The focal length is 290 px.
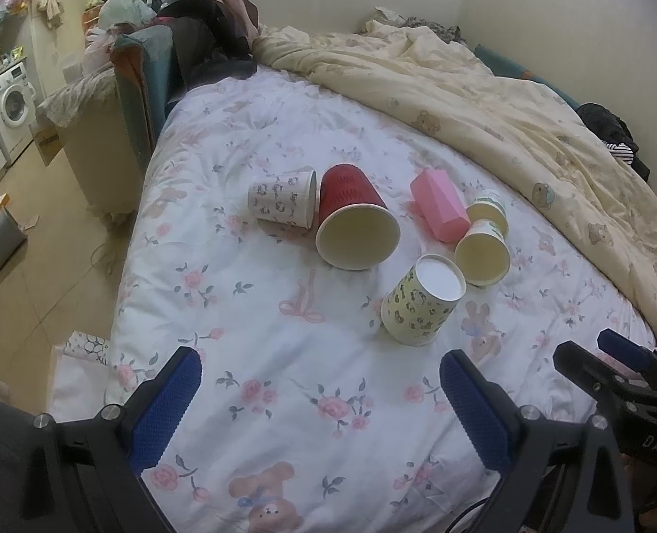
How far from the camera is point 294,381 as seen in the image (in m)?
0.232

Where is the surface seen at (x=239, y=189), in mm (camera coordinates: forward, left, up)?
(367, 119, 103)

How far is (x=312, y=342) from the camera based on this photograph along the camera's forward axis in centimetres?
25.9

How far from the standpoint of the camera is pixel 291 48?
0.715m

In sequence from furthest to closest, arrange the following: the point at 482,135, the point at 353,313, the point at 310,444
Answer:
the point at 482,135 > the point at 353,313 > the point at 310,444

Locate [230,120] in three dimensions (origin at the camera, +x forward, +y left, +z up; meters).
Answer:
(0.485, 0.187, 0.283)

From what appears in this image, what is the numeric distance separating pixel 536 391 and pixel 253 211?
388mm

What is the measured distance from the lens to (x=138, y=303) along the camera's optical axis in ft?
0.770

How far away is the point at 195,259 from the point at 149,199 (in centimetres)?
13.9

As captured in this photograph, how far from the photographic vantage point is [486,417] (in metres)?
0.069

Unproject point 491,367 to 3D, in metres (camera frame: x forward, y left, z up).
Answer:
(0.257, -0.173, -0.106)

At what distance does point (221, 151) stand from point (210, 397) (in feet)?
1.251

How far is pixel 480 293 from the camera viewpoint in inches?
12.83

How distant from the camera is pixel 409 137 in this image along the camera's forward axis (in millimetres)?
550

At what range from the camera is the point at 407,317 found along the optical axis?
25.7 centimetres

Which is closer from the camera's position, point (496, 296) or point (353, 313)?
point (353, 313)

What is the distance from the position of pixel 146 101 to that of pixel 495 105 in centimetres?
91.5

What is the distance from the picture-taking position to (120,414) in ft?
0.194

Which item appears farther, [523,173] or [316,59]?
[316,59]

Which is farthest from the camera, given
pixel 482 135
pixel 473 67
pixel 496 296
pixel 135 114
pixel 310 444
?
pixel 473 67

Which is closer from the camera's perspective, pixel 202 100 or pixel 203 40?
pixel 202 100

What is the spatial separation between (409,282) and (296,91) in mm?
609

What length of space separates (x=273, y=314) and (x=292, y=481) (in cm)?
15.3
